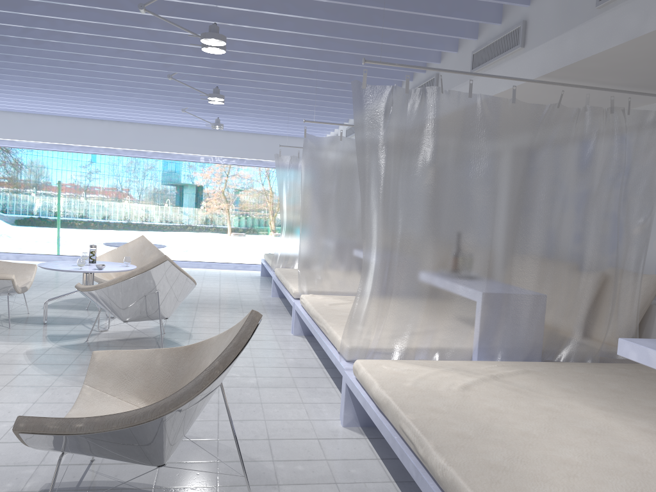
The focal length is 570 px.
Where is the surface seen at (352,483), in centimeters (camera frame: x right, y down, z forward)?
(10, 102, 245)

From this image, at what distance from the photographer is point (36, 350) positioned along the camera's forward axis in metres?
4.18

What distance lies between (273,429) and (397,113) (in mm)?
1813

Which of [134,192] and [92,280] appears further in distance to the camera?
[134,192]

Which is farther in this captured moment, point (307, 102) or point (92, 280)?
point (307, 102)

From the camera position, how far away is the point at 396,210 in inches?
123

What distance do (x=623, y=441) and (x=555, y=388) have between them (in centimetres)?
64

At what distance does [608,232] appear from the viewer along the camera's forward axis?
3.32 metres

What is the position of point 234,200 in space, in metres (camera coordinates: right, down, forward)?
(-1.94, -0.95, 11.80)

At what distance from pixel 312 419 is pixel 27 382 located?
1.79m

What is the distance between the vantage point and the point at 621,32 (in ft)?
8.43

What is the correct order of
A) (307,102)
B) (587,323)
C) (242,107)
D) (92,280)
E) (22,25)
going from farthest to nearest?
1. (242,107)
2. (307,102)
3. (92,280)
4. (22,25)
5. (587,323)

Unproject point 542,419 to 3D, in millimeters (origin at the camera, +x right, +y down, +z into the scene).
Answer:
(838, 680, 2223)

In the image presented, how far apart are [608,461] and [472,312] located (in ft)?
4.67

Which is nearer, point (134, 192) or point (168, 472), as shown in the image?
point (168, 472)

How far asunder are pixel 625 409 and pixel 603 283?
3.67ft

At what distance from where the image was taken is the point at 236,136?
32.7 feet

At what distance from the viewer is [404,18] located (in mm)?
3947

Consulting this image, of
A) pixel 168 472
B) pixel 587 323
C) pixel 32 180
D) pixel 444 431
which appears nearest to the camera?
pixel 444 431

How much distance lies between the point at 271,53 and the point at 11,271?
10.5 feet

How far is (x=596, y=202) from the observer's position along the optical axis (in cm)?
333

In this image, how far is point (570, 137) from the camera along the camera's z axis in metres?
3.26

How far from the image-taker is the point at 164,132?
975 cm
